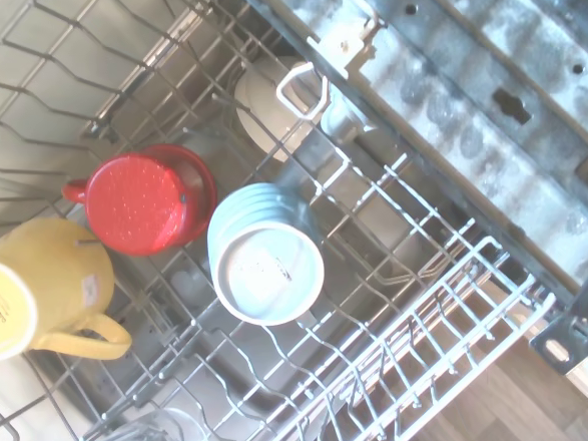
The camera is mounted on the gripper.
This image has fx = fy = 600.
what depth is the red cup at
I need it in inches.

18 in

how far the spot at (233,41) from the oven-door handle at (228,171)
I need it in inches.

I can't find the oven-door handle in this picture.

